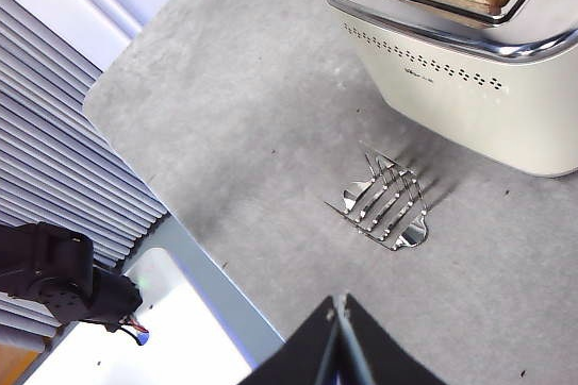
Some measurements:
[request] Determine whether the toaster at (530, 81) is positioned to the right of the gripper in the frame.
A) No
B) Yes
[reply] B
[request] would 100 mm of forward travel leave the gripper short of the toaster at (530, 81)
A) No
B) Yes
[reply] B
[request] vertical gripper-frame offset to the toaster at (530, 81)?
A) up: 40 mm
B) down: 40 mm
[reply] A
